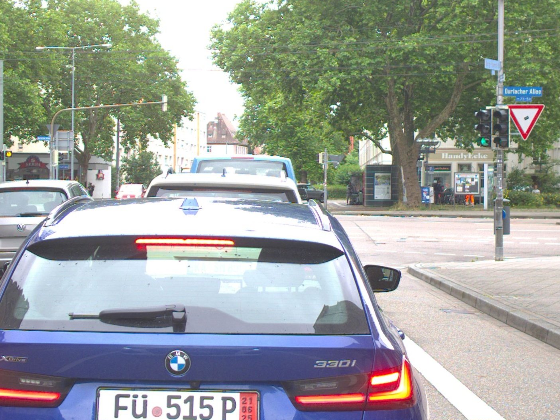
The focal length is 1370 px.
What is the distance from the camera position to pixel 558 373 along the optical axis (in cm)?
1151

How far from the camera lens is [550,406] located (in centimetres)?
968

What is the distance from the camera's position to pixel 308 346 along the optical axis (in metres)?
4.40

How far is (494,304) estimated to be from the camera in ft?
57.1

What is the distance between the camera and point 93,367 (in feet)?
14.2

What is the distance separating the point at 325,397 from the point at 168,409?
501 millimetres

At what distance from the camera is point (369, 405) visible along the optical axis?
14.3 ft

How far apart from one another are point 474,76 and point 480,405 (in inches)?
2610

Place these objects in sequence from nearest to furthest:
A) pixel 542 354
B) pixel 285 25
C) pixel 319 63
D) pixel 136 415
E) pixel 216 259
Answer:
pixel 136 415
pixel 216 259
pixel 542 354
pixel 319 63
pixel 285 25

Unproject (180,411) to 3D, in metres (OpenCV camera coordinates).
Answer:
(-0.32, 0.65, 4.43)

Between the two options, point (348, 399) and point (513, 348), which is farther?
point (513, 348)

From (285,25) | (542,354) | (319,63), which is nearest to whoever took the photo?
(542,354)

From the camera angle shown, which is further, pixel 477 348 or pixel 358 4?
pixel 358 4

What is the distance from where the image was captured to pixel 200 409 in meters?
4.33

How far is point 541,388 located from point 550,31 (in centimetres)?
5941

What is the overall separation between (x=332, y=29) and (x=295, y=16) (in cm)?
507

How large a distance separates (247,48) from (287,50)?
527 centimetres

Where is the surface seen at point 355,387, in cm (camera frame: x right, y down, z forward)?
(24, 57, 442)

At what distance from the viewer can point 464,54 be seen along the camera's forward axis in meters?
68.4

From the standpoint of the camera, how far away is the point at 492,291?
1878 centimetres

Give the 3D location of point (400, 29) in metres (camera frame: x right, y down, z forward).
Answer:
(6.65, -9.87, 75.33)

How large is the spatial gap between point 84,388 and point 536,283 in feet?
53.1

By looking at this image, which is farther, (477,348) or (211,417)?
(477,348)
